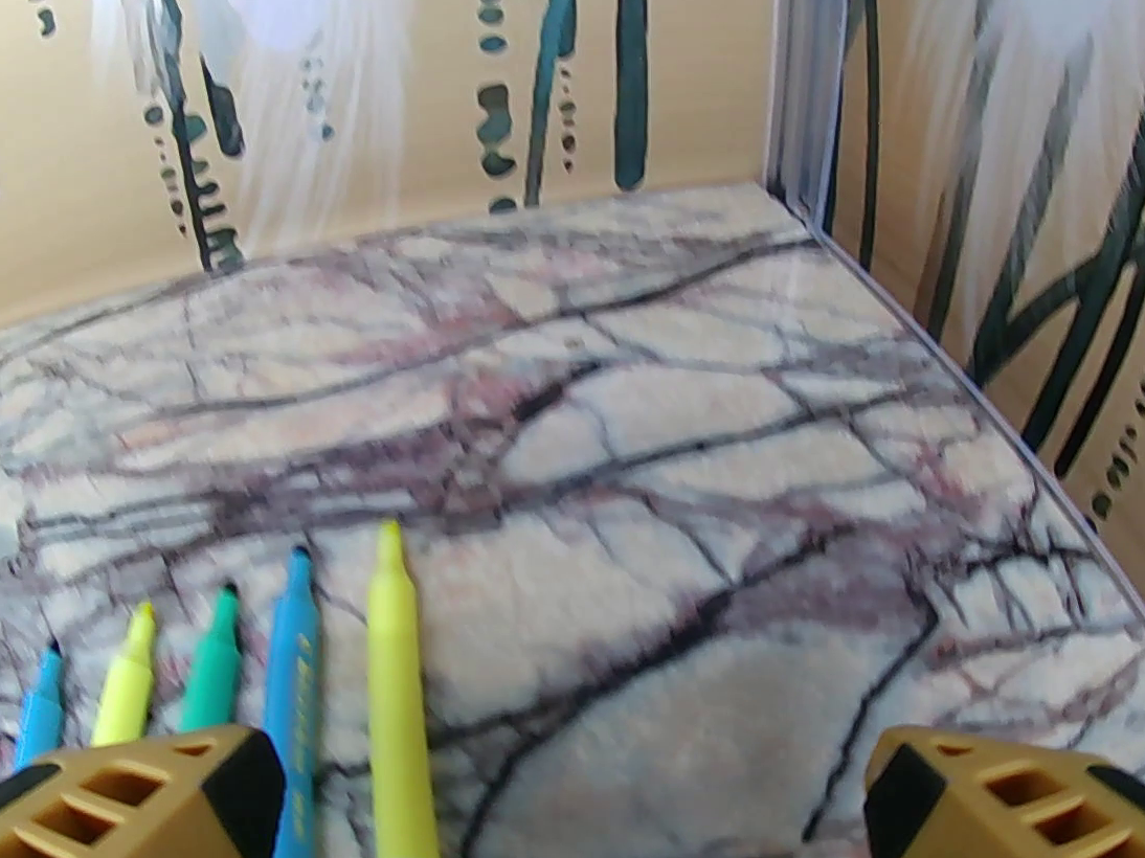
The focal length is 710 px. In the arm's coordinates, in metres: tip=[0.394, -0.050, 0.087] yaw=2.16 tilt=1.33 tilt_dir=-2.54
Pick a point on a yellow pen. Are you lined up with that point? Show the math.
Yellow pen: at (401, 718)
Where the gripper would land if lowered vertically: (597, 843)
Error right in the image: about -0.051 m
Error up in the image: about 0.032 m
Image right, in the arm's axes = (cos(yaw), sin(yaw)) = (cos(2.16), sin(2.16)) = (-0.556, 0.831)
Image up, in the arm's axes = (-sin(yaw), cos(yaw)) = (-0.831, -0.556)
Move = error right * image right + error up * image up = -0.051 * (-0.556, 0.831) + 0.032 * (-0.831, -0.556) = (0.002, -0.060) m
New position = tip + move = (0.394, -0.050) + (0.002, -0.060) = (0.396, -0.110) m
Length of the move = sqrt(0.002^2 + (-0.060)^2) = 0.060 m
Lined up (within 0.02 m)? 0.060 >= 0.02, so no
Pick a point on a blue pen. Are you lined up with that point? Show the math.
Blue pen: at (293, 726)
Where the gripper would land if lowered vertically: (597, 843)
Error right in the image: about -0.082 m
Error up in the image: about 0.025 m
Image right, in the arm's axes = (cos(yaw), sin(yaw)) = (cos(2.16), sin(2.16)) = (-0.556, 0.831)
Image up, in the arm's axes = (-sin(yaw), cos(yaw)) = (-0.831, -0.556)
Move = error right * image right + error up * image up = -0.082 * (-0.556, 0.831) + 0.025 * (-0.831, -0.556) = (0.025, -0.082) m
New position = tip + move = (0.394, -0.050) + (0.025, -0.082) = (0.419, -0.132) m
Length of the move = sqrt(0.025^2 + (-0.082)^2) = 0.086 m
Lined up (within 0.02 m)? 0.086 >= 0.02, so no
